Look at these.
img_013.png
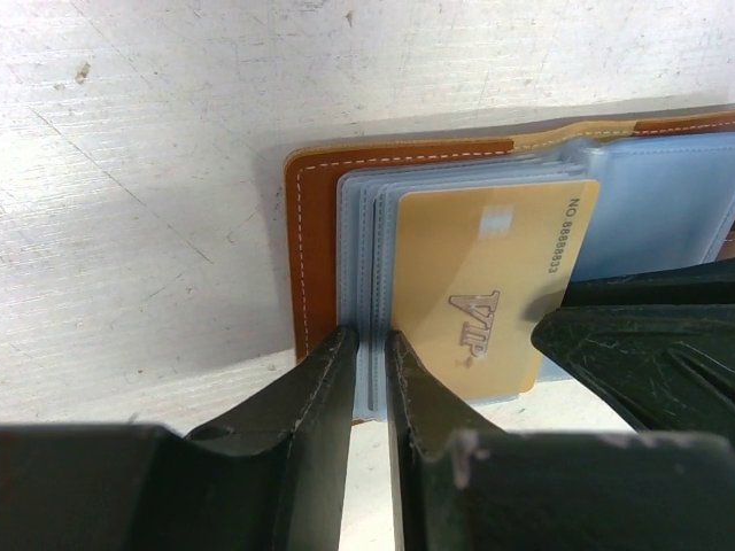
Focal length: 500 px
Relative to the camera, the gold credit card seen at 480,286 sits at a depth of 5.6 inches.
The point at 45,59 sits 3.7 inches from the camera.
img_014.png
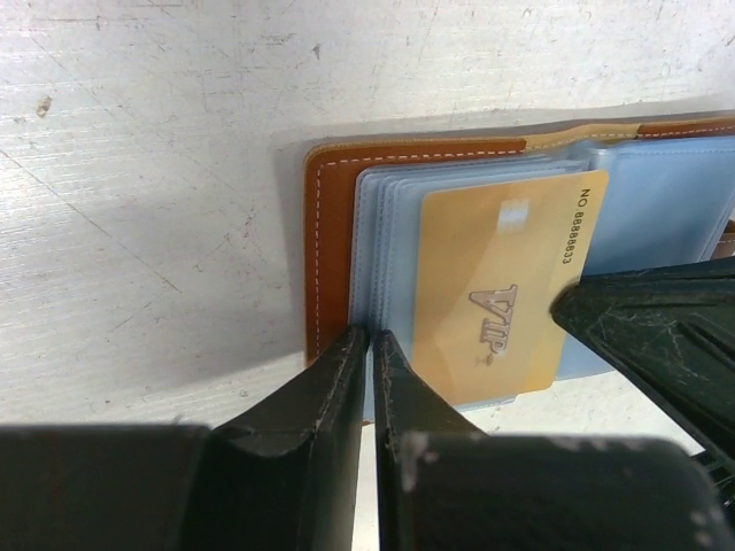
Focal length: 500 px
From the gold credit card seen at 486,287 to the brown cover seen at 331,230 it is 1.9 inches.
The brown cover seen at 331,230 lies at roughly 5.0 inches from the camera.
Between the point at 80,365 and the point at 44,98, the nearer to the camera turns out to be the point at 44,98.
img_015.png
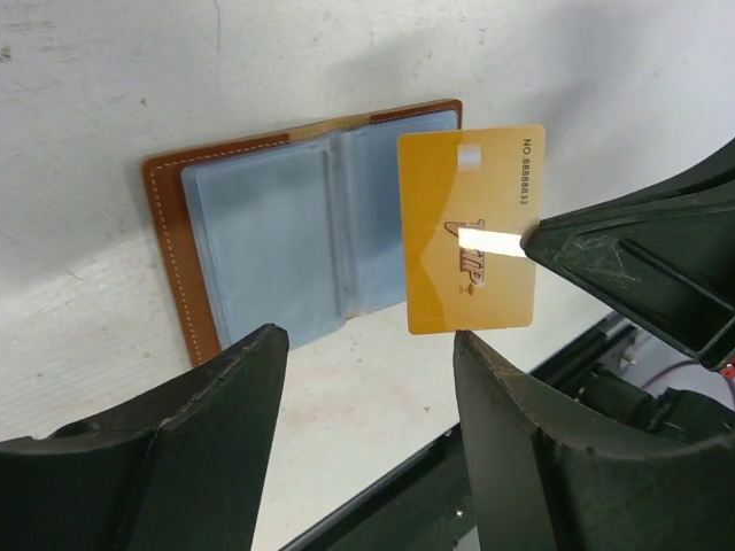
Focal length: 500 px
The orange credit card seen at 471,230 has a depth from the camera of 7.6 inches.
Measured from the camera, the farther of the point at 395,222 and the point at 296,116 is the point at 395,222.
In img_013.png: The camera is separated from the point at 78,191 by 4.3 inches.
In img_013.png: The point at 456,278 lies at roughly 5.5 inches from the camera.
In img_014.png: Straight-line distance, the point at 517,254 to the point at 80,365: 4.7 inches.
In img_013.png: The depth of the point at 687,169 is 5.6 inches.
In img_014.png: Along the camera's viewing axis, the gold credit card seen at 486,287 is 5.7 inches out.
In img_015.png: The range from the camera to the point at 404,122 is 9.3 inches.
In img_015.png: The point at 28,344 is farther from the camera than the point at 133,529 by 4.6 inches.
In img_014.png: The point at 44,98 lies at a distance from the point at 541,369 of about 6.2 inches.
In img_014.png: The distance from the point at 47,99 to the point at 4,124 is 0.4 inches.
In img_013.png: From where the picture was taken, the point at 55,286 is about 4.7 inches away.
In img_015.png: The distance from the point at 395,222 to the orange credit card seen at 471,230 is 2.4 inches.
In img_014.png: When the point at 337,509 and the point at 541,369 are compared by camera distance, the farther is the point at 541,369.
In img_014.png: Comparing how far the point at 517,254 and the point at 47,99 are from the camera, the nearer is the point at 47,99.
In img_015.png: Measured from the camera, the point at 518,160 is 7.2 inches away.
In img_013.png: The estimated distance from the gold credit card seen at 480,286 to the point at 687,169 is 2.8 inches.
